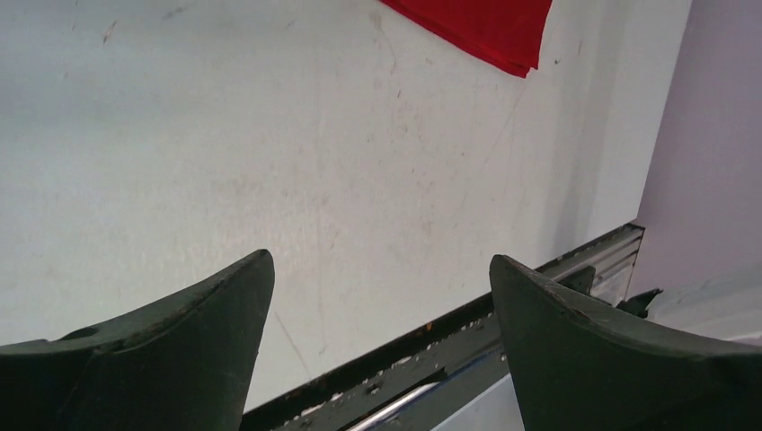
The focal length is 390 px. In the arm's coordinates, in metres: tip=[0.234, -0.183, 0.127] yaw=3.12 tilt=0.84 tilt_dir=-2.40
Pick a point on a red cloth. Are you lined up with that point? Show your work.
Red cloth: at (493, 27)
Going straight down, the gripper lands at: (257, 196)
Gap right in the image ≈ 0.215 m
Gap up in the image ≈ 0.110 m
Image right, in the arm's axes = (cos(yaw), sin(yaw)) = (cos(3.12), sin(3.12)) = (-1.000, 0.022)
Image up, in the arm's axes = (-sin(yaw), cos(yaw)) = (-0.022, -1.000)
Move = gap right × image right + gap up × image up = 0.215 × (-1.000, 0.022) + 0.110 × (-0.022, -1.000) = (-0.217, -0.105) m
New position = tip + move = (0.234, -0.183) + (-0.217, -0.105) = (0.017, -0.288) m
Distance to move = √((-0.217)² + (-0.105)²) = 0.241 m
Lined up (within 0.02 m)? 0.241 ≥ 0.02, so no
